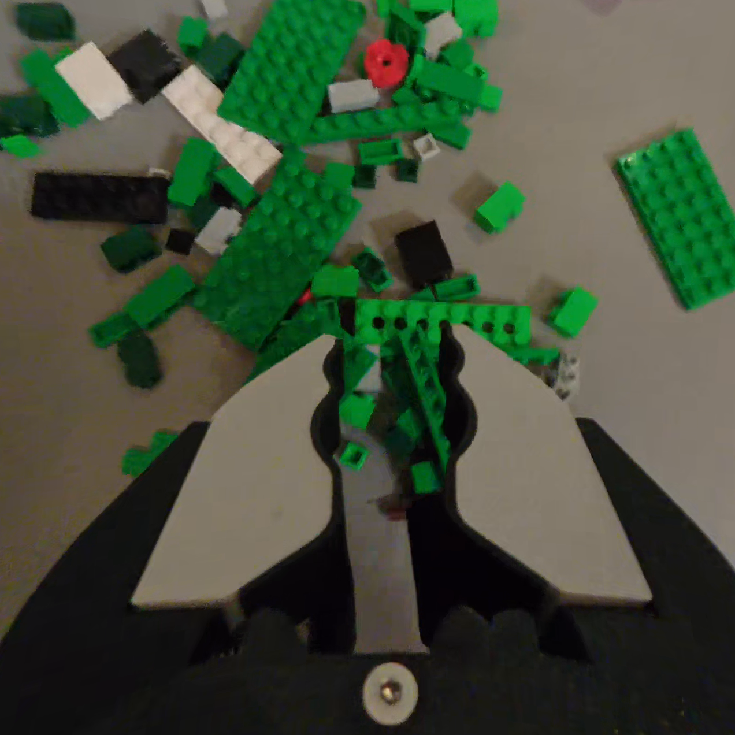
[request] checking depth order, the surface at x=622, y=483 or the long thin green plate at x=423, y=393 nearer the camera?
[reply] The surface at x=622, y=483
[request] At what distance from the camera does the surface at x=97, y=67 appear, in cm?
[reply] About 17.6 cm
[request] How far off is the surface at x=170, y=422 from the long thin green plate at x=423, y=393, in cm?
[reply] About 9.2 cm
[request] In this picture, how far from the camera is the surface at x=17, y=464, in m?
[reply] About 0.174 m
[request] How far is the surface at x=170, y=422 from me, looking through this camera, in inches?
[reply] About 6.9 in
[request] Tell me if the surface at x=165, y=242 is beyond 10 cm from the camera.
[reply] Yes
